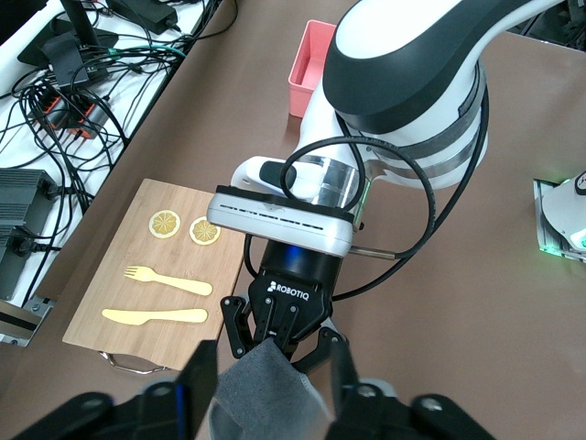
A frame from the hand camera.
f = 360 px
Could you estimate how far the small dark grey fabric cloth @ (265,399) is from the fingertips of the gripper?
4.6 inches
